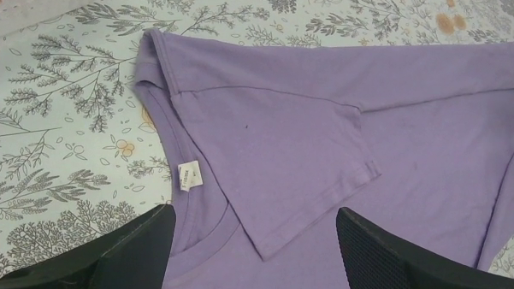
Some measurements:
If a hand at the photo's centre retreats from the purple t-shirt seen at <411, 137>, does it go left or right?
Left.
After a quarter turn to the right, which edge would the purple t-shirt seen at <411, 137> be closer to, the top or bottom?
Bottom.
